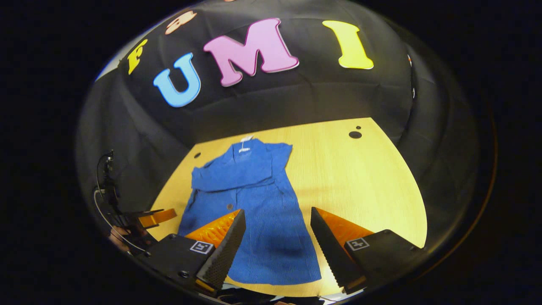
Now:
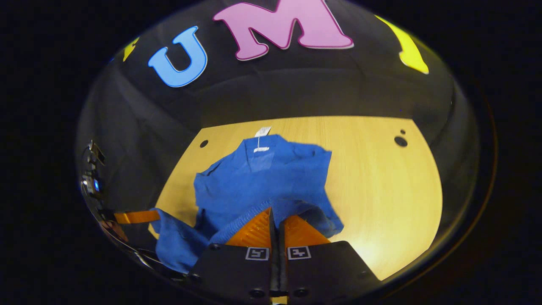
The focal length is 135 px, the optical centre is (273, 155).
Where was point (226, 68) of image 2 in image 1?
[214, 92]
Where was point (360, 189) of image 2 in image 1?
[314, 169]
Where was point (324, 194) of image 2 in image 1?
[284, 173]
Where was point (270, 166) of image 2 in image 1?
[249, 159]
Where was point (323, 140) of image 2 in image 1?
[288, 141]
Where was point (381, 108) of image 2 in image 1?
[336, 110]
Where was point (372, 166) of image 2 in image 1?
[327, 153]
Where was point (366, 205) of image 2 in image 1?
[320, 180]
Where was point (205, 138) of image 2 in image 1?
[198, 151]
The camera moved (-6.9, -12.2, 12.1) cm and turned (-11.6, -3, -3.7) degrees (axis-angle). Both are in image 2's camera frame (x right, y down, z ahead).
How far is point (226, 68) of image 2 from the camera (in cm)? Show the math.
In image 1: (214, 92)
Lens distortion: too large to triangulate
Depth: about 37.4 cm
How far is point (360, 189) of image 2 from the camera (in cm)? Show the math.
In image 1: (314, 169)
Lens distortion: too large to triangulate
Depth: about 28.4 cm
